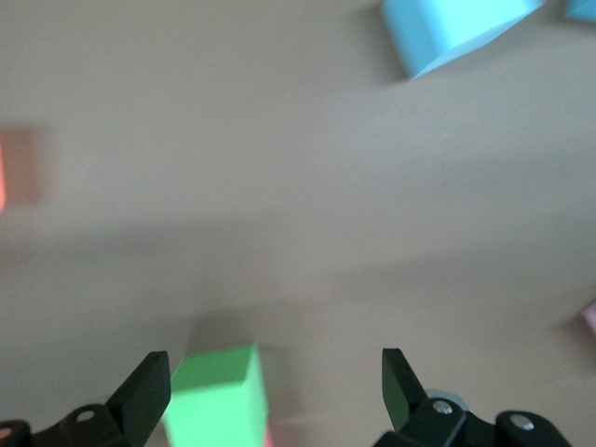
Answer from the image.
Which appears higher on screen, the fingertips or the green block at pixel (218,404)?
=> the fingertips
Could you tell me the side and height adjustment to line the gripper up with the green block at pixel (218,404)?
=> 0.043 m left and 0.068 m down
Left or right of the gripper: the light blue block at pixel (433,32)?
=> right
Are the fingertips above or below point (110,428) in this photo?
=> above
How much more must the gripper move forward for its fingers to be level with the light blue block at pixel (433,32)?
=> 0.076 m
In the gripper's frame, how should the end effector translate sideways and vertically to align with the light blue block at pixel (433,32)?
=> 0.094 m right and 0.171 m up
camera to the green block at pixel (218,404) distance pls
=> 0.239 m
